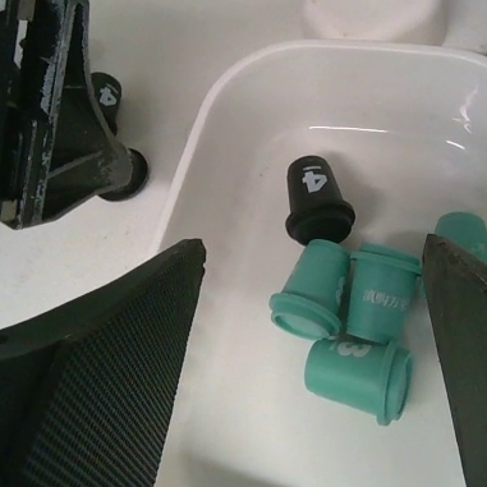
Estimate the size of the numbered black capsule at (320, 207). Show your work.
True size ≈ 4.4 cm
Edges: (320, 157), (320, 238)
Size in pixels = 238 − 157 = 81 px
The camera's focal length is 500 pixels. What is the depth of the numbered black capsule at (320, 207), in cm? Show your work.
Depth = focal length × true size / size in pixels = 500 × 4.4 / 81 = 27.2 cm
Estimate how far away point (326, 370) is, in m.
0.227
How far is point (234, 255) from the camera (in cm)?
28.0
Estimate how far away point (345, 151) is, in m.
0.298
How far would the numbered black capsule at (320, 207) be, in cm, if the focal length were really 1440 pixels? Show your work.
Depth = focal length × true size / size in pixels = 1440 × 4.4 / 81 = 78.2 cm
